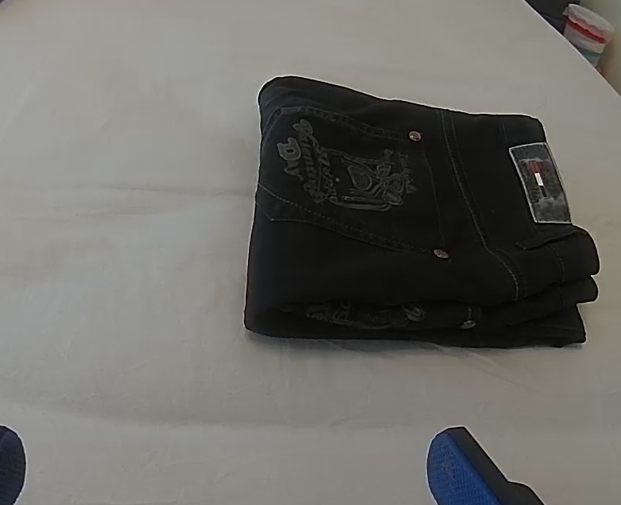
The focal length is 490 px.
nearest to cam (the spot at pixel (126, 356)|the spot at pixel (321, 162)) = spot at pixel (126, 356)
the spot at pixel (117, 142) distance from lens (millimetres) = 410
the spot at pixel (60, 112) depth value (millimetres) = 436
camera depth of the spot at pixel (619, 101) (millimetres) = 701
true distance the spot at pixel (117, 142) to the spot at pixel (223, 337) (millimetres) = 224
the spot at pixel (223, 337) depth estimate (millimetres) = 295
